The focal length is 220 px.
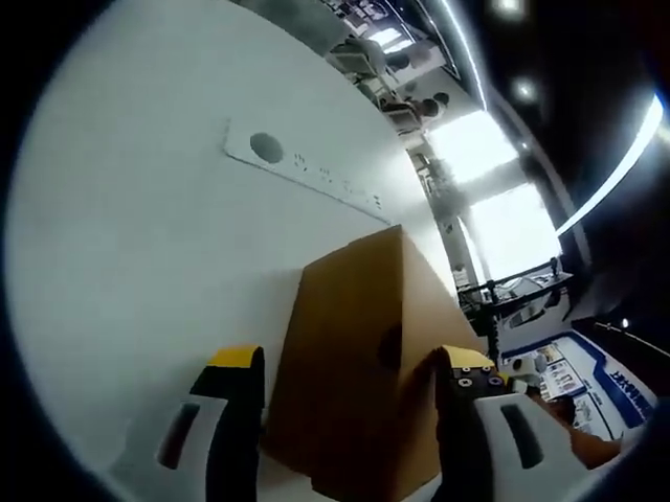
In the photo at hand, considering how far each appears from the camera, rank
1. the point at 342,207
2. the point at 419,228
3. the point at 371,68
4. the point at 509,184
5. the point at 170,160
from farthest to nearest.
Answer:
the point at 509,184 > the point at 371,68 > the point at 419,228 > the point at 342,207 > the point at 170,160

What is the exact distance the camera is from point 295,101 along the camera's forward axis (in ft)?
1.07

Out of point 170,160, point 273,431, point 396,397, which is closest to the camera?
point 396,397

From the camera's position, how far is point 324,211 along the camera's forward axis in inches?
11.28

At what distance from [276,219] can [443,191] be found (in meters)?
2.52

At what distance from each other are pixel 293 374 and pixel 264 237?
0.411ft

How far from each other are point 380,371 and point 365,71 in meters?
2.52

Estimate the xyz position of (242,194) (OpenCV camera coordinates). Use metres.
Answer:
(-0.101, -0.059, 0.192)

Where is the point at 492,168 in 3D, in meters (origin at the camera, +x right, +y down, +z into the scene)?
(2.917, -1.715, 3.461)

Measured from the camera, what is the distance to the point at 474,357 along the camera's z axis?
87 mm

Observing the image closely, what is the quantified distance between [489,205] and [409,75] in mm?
3412

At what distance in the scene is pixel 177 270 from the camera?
12.4cm

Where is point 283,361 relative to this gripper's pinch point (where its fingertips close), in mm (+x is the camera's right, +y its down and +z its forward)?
(-48, 35, 33)

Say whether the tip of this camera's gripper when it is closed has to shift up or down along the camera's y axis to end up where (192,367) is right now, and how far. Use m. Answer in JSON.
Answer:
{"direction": "down", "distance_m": 0.027}

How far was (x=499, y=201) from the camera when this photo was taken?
3.42m

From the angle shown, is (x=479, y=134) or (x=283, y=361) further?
(x=479, y=134)

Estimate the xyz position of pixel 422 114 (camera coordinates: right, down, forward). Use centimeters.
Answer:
(87.0, -160.8, 205.3)

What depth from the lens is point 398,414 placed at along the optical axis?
76 millimetres

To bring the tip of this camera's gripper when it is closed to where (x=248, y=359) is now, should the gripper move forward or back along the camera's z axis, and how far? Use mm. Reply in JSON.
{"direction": "back", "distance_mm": 39}

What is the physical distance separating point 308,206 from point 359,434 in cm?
24.2

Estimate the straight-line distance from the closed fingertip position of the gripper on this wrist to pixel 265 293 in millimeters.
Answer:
90

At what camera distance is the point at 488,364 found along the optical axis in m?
0.08

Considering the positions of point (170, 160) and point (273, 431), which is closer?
point (273, 431)

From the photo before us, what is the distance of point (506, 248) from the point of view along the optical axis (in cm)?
335.5

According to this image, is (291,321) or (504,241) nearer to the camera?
(291,321)

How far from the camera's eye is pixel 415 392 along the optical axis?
89 millimetres

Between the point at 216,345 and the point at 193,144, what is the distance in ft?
0.59
